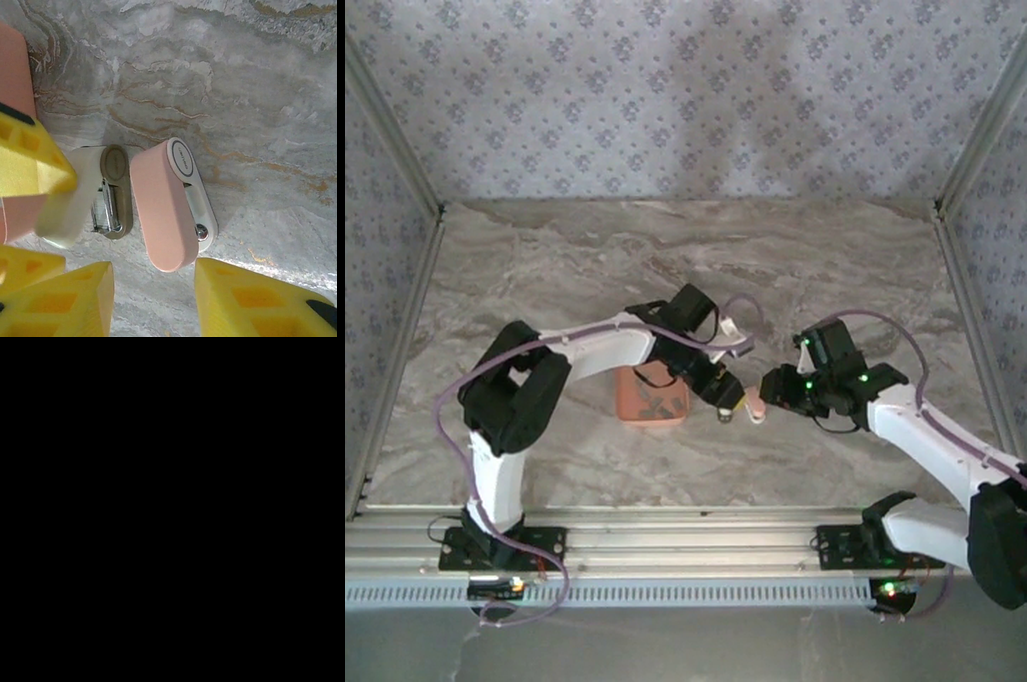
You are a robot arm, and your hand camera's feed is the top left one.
The horizontal offset in the image from the tool tip to the pink case at (x=168, y=211) is 0.7 centimeters to the right.
From the end effector fingertips to the stapler at (x=111, y=193) it is 9.1 centimeters.
The z-distance from the camera to the pink case at (x=168, y=211) is 13.1 centimeters.
